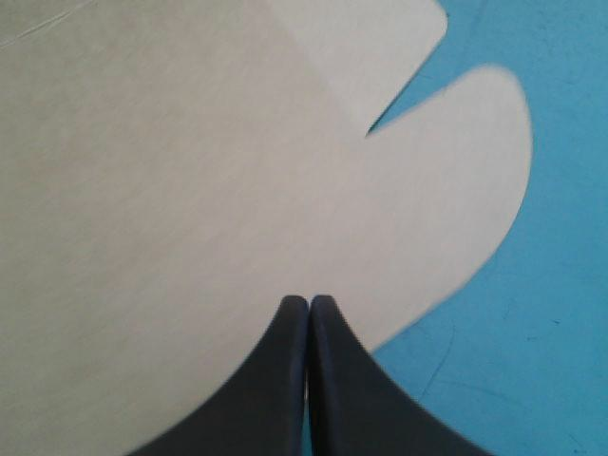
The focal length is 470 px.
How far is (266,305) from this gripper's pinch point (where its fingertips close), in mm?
135

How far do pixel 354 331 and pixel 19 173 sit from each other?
0.681 ft

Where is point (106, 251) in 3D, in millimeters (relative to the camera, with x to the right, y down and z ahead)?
(-107, 25, 257)

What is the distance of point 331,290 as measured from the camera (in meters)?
0.258

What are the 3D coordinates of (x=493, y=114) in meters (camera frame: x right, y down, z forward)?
(0.122, -0.058, 0.301)

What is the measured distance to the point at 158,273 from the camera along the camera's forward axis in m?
0.255

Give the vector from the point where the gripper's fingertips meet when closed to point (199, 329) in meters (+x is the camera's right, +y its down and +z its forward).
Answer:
(-0.055, 0.033, 0.125)

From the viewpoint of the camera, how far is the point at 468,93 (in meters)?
0.306

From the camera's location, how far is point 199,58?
30.2cm

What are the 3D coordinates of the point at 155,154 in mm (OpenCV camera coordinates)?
(-87, -30, 278)

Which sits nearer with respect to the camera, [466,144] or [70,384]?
[70,384]

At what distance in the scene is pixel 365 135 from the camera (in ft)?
0.957

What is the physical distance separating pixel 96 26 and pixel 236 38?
89mm

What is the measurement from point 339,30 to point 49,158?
0.649 feet

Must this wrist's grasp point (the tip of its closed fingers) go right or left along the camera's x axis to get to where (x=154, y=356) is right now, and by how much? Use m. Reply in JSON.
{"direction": "left", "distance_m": 0.077}

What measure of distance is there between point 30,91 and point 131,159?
0.077 meters

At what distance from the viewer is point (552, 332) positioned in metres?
0.259

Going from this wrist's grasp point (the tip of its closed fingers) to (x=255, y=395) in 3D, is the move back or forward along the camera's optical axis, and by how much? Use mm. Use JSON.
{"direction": "back", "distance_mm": 47}

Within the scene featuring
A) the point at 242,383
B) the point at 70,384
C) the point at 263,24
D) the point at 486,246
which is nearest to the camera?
the point at 242,383

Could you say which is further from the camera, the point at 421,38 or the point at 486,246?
the point at 421,38

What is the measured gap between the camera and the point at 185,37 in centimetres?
30.7

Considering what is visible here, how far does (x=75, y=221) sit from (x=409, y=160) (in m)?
0.197

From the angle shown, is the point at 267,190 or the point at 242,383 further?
the point at 267,190

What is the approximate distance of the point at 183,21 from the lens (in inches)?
12.25

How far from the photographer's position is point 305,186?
277 mm

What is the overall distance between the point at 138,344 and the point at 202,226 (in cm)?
7.0

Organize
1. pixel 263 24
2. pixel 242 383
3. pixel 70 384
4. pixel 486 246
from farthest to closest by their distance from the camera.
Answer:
pixel 263 24 → pixel 486 246 → pixel 70 384 → pixel 242 383
